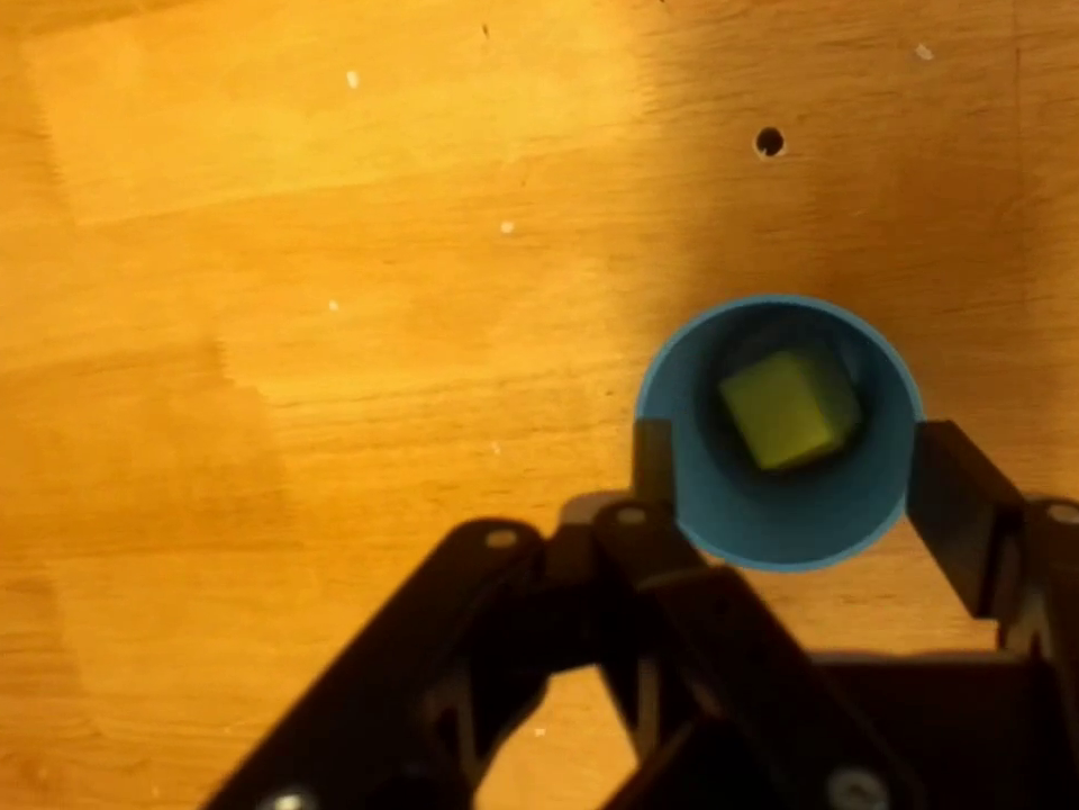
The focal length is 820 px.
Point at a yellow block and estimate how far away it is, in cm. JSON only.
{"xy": [782, 414], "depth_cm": 28.0}
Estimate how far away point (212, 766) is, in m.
0.414
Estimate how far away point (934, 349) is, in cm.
28.3
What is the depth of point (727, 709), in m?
0.078
